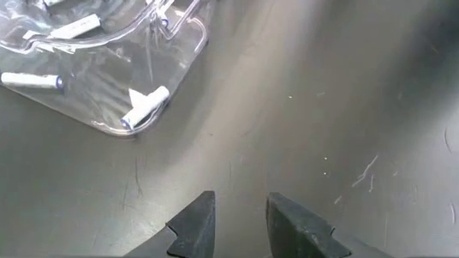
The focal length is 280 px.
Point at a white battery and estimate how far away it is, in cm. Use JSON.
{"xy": [19, 80], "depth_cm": 21.9}
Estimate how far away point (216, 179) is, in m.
0.214
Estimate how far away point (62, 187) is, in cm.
20.2
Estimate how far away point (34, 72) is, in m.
0.236
